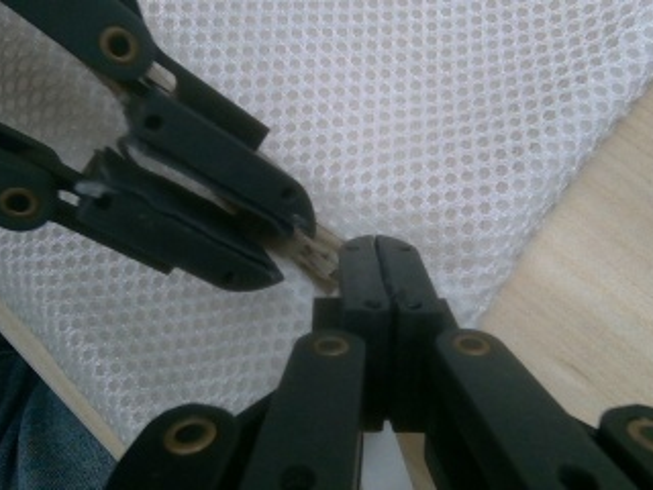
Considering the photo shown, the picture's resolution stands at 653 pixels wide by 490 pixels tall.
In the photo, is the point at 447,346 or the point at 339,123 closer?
the point at 447,346

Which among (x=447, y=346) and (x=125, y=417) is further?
(x=125, y=417)

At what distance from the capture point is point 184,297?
0.11m

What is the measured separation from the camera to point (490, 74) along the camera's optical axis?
0.11 m

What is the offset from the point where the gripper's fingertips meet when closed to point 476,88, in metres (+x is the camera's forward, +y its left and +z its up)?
(0.002, -0.028, 0.047)

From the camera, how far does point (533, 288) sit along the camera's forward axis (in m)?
0.11

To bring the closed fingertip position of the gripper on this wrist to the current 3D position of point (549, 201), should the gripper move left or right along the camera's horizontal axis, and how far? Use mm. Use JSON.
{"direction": "right", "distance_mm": 43}

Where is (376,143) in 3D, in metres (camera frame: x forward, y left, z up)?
(0.115, -0.013, 0.026)

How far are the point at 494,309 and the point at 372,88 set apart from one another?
6.5cm

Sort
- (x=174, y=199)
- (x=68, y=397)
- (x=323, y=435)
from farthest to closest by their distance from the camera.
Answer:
1. (x=68, y=397)
2. (x=174, y=199)
3. (x=323, y=435)

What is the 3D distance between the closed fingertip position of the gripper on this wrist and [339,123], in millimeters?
39

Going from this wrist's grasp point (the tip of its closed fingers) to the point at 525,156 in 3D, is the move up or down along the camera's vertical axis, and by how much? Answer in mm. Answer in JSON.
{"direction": "up", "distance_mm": 28}

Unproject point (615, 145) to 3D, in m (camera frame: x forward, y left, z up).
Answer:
(0.110, -0.073, 0.025)

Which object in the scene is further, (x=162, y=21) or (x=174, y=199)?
(x=162, y=21)

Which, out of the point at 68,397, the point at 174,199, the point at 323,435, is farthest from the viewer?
the point at 68,397

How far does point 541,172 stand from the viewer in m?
0.11

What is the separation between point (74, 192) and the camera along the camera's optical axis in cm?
7.3

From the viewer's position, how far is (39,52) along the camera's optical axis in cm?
12.0

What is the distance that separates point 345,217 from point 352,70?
0.133ft

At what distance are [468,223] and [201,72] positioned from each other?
0.08m

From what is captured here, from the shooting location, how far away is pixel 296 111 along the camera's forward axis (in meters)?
0.12

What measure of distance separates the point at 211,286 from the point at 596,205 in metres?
0.10

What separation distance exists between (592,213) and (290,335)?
0.08m

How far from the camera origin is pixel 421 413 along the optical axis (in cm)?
7.2

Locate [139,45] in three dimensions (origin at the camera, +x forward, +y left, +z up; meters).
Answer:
(0.071, 0.030, 0.032)

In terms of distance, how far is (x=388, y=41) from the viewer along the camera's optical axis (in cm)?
11.9

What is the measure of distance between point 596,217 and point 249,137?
0.284 ft
